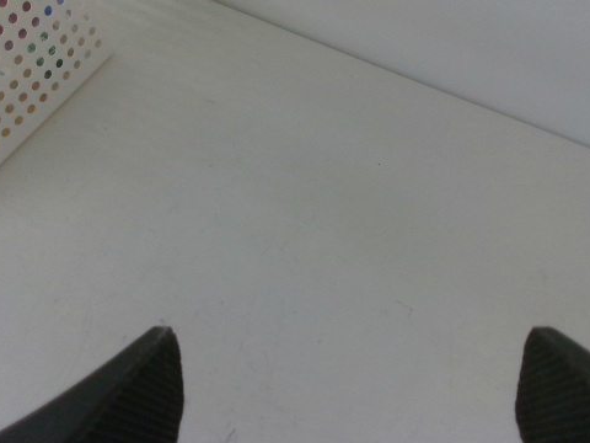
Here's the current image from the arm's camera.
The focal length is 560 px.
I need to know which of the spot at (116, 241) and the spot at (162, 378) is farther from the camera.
The more distant is the spot at (116, 241).
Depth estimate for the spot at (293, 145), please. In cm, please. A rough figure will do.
Roughly 51 cm.
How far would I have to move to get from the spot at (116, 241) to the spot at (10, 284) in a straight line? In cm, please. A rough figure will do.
My estimate is 9 cm.
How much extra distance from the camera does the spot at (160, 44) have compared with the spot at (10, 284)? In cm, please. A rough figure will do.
12 cm farther.
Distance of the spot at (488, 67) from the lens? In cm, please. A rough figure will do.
Roughly 49 cm from the viewpoint.
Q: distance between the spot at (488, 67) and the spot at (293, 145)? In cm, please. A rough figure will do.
19 cm
